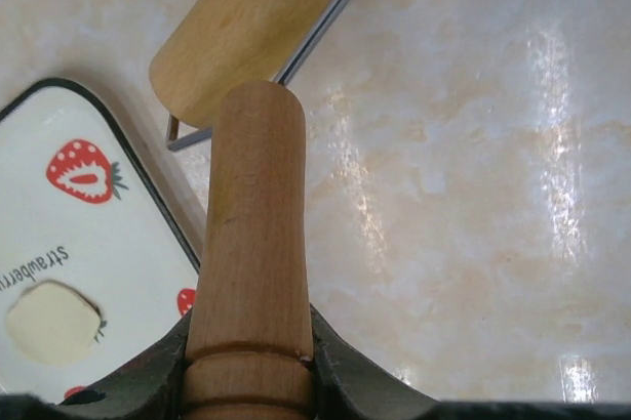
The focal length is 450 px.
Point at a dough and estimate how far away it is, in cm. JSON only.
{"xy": [52, 321], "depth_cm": 39.4}
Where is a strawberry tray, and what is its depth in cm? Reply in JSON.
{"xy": [34, 211], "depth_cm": 34.7}
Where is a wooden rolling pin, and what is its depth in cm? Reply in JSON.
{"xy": [248, 229], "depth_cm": 10.6}
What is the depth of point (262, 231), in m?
0.106
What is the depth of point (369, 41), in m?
0.217
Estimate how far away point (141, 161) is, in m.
0.292
